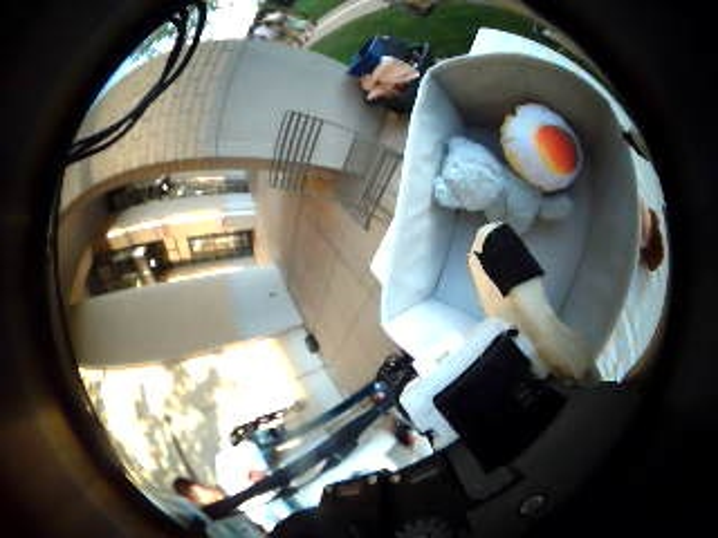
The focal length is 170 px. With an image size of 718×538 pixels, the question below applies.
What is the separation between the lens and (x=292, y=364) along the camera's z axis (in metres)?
2.598

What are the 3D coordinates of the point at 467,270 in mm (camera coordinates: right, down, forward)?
(184, 10, 255)

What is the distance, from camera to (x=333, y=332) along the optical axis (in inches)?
89.57

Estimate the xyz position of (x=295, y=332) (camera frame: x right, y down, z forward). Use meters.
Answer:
(-1.220, 1.333, 3.048)

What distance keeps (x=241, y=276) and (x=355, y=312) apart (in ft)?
10.397

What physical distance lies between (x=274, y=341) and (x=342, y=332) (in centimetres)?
159.4

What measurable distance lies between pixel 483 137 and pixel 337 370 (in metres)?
2.938

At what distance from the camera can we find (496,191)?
149 mm

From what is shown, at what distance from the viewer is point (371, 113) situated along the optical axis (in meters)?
1.044

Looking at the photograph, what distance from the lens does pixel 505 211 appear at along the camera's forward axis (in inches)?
6.28

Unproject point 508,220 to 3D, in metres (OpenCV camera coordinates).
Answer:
(0.189, -0.055, 0.166)

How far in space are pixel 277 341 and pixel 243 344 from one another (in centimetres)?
62.6

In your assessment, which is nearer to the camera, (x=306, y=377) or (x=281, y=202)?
(x=306, y=377)

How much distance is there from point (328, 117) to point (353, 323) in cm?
194.5

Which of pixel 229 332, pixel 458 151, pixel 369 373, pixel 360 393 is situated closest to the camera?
pixel 458 151

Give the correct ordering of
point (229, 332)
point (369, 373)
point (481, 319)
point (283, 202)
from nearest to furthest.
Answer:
1. point (481, 319)
2. point (369, 373)
3. point (229, 332)
4. point (283, 202)

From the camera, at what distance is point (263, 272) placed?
3787 millimetres

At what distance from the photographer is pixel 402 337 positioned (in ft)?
0.669

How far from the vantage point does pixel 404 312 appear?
0.813ft

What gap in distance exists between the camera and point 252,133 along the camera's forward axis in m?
0.755

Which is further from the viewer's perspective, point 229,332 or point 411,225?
point 229,332

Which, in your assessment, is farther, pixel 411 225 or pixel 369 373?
pixel 369 373

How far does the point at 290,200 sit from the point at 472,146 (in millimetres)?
3204
